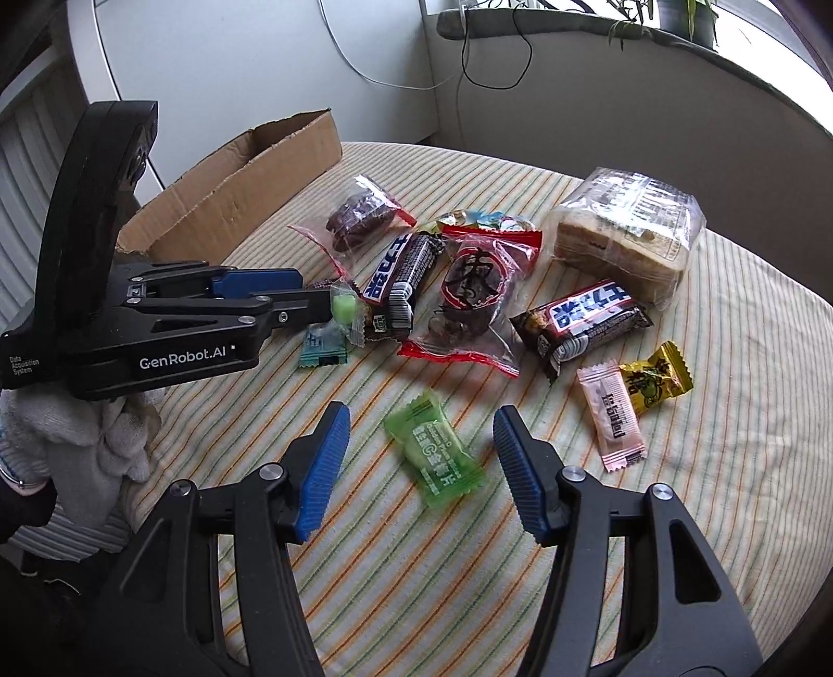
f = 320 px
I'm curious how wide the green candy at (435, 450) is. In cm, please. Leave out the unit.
2.3

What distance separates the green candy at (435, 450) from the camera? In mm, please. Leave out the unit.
122

